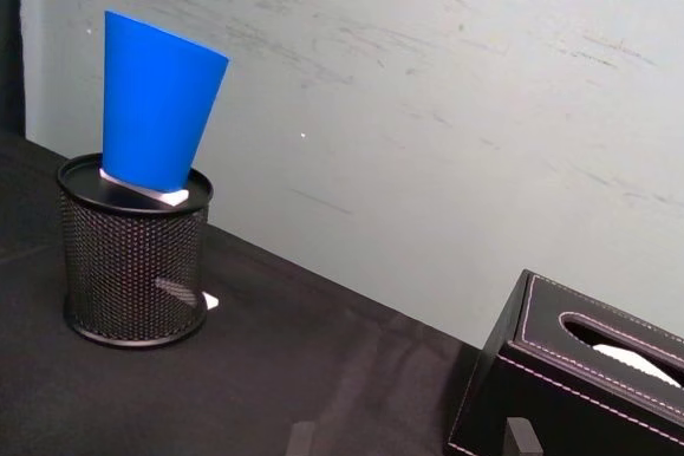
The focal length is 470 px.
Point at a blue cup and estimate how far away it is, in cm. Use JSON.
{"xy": [155, 101], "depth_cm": 23.7}
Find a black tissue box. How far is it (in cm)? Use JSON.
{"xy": [612, 402], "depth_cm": 24.3}
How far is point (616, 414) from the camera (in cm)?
24.4
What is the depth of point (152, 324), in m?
0.288
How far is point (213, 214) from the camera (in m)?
0.821
